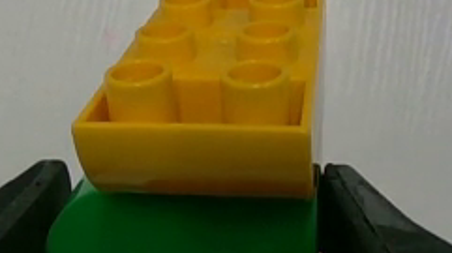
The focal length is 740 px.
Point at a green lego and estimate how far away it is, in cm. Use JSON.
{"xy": [227, 240], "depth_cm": 11.9}
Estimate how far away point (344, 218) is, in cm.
11.7
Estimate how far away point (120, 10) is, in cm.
31.4
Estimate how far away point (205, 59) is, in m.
0.115
